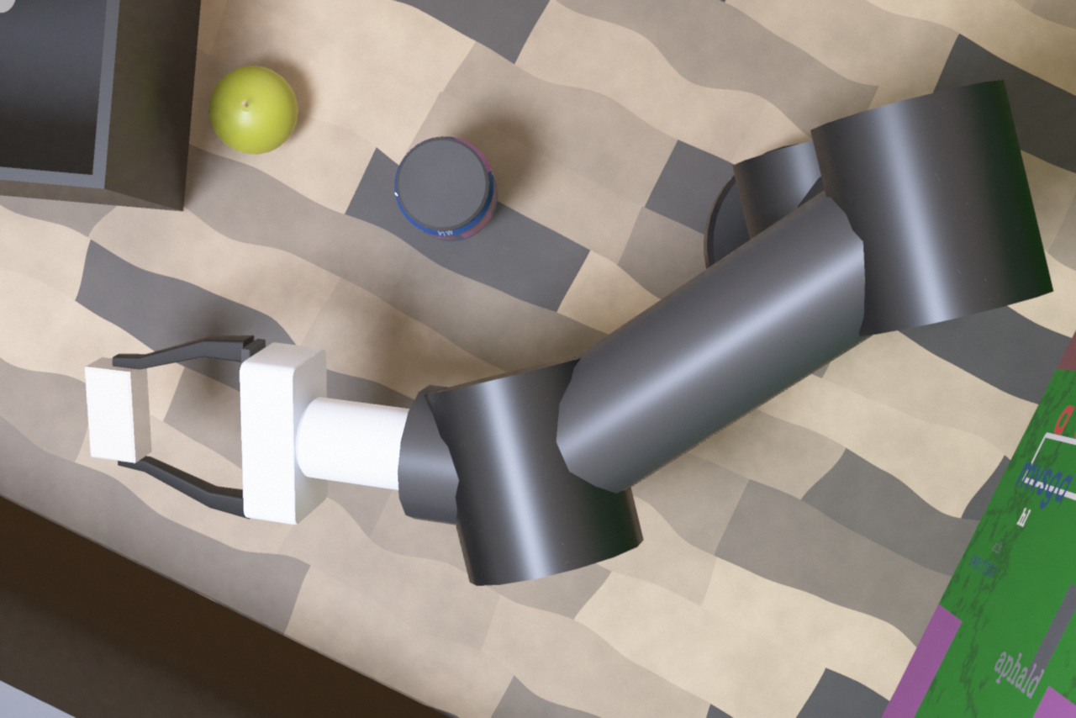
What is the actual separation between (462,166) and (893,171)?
1.084 ft

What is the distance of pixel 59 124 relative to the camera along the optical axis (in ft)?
4.067

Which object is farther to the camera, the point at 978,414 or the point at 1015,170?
the point at 978,414

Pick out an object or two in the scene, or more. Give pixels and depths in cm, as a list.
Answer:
- block [118, 411]: 109.3 cm

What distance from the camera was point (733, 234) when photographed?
120.6cm

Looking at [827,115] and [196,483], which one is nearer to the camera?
[196,483]

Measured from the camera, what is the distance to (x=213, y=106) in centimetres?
119.6

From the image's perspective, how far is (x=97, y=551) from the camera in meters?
1.413

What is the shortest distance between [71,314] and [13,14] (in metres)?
0.215

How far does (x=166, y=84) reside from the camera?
1.156 metres

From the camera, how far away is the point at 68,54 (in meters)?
1.238

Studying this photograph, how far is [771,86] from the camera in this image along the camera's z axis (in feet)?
4.062

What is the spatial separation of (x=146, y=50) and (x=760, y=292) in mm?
425

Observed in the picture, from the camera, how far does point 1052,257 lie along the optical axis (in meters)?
1.239

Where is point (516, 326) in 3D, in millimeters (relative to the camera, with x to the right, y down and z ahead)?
(-15, -23, 1243)

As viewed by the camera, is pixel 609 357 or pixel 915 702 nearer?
pixel 609 357

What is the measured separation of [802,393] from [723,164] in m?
0.171

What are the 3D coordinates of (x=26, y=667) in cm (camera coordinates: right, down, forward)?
(-30.9, 18.7, 106.2)
